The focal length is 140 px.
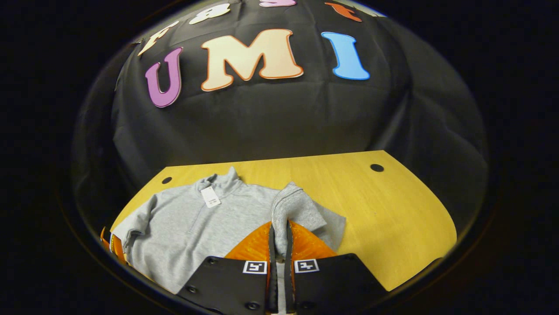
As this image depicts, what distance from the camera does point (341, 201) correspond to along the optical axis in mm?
331

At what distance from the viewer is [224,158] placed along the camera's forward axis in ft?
1.931

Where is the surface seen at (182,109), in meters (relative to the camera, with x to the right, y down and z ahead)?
(-0.419, -0.253, 0.452)

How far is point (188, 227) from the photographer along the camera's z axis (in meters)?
0.246

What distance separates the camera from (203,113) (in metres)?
0.473

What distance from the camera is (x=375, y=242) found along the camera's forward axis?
19.5 cm

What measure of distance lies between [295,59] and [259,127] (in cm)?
34.5

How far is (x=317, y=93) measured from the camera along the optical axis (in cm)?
45.8

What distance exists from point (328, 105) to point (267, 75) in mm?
268

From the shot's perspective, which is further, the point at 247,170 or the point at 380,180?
the point at 247,170

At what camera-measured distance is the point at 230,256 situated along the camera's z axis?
0.228ft

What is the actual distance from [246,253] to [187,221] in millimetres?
301

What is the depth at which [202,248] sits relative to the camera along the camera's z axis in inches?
8.02

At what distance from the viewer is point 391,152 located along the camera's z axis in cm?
62.0

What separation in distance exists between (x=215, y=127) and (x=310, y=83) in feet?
1.382

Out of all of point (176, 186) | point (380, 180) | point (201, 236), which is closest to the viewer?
point (201, 236)

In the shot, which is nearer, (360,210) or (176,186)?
(360,210)

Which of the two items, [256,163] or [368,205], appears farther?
[256,163]

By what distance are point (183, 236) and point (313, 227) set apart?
291mm

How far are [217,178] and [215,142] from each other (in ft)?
0.610

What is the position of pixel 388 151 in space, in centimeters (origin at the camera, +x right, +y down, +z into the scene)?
(61.7, -6.6, 61.3)

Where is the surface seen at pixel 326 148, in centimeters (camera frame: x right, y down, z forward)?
(20.1, -6.4, 58.1)

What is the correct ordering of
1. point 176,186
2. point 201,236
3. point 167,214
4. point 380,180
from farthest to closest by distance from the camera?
point 176,186
point 380,180
point 167,214
point 201,236
